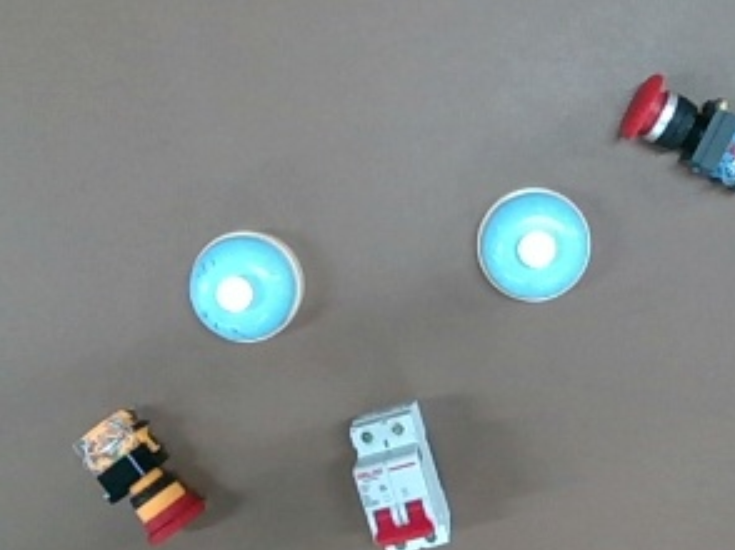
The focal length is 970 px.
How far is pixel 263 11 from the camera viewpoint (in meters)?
0.555

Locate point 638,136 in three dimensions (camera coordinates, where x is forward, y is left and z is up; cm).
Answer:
(53.7, -15.3, 7.8)

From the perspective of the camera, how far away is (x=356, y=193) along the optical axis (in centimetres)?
56.0

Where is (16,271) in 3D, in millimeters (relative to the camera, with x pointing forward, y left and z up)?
(588, 206, 2)

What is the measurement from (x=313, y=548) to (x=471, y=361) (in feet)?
0.492

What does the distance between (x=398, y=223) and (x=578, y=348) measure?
12.7 centimetres

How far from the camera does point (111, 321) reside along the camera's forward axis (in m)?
0.585

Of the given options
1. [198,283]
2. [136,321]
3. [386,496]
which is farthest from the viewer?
[136,321]

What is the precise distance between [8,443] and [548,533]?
331mm

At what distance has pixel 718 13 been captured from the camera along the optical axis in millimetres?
525

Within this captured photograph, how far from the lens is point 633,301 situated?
54.8cm

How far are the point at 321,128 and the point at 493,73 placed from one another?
0.337ft

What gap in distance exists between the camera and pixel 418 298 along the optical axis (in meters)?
0.563

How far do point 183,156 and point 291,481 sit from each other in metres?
0.202

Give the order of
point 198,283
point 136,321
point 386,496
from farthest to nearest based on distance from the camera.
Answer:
point 136,321
point 198,283
point 386,496

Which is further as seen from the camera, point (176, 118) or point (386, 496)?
point (176, 118)

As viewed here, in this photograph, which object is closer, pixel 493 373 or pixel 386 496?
pixel 386 496

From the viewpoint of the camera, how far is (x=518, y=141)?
546 mm

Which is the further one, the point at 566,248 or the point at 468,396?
the point at 468,396

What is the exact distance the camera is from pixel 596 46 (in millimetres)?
536

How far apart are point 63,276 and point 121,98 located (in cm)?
11.0

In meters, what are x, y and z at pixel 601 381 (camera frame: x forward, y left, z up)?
(0.555, -0.137, -0.062)

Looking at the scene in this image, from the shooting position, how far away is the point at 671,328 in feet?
1.794
